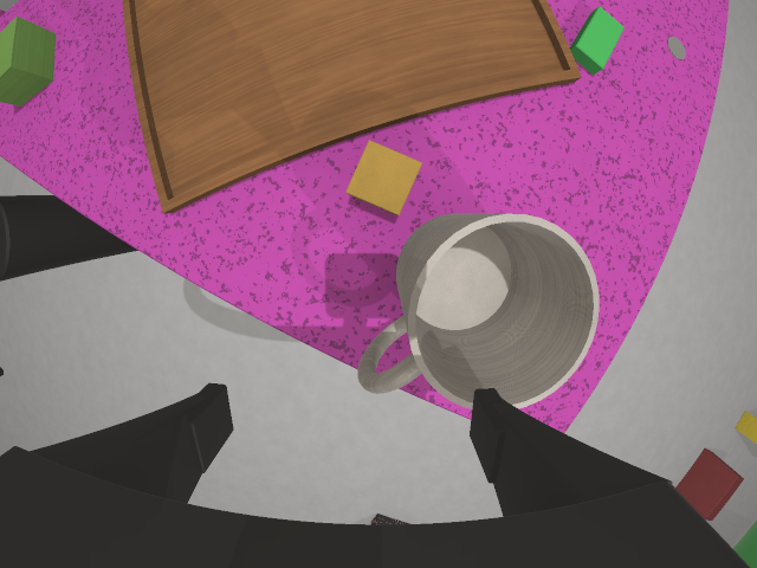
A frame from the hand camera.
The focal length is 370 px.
Looking at the image, is the coin situated on the gripper's left or right? Right
How far is the block near x=596, y=40 displaced vertically from the end effector's aim, in the end effector frame, in inches? 8.0 inches up
How far is the block near x=32, y=66 displaced sideways from the gripper fingers, in inches? 11.9 inches left
Tell me how much farther the gripper must advance to line up with the block near x=383, y=178. Report lengths in inches. 4.3 inches
Camera distance of the block near x=596, y=40, in inches? 7.7 inches
